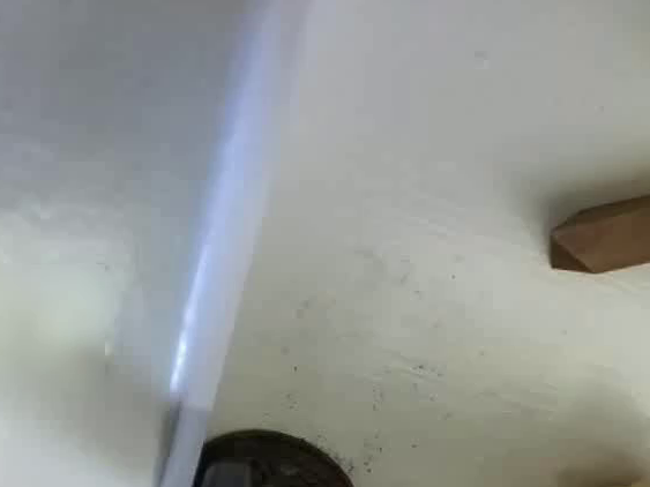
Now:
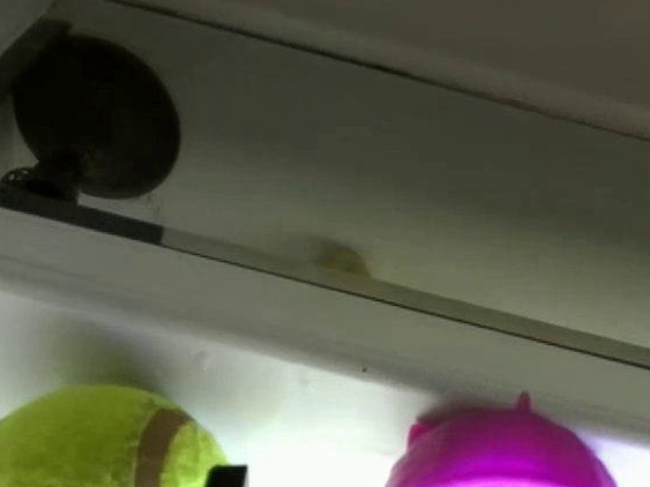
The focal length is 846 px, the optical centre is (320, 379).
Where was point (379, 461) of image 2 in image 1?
out of view
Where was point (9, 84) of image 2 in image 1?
out of view
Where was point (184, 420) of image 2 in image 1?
out of view
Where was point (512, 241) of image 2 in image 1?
out of view
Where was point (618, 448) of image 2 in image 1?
out of view
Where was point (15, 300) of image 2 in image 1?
out of view
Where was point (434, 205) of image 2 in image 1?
out of view
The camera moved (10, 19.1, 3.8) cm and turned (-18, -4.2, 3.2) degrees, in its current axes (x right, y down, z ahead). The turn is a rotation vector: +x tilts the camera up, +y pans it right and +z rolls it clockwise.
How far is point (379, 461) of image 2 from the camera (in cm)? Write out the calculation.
Match in image 1: out of view, so can't triangulate
Estimated depth ≈ 21.4 cm
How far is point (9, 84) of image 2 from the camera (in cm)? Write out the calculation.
Match in image 1: out of view, so can't triangulate
Estimated depth ≈ 35.7 cm
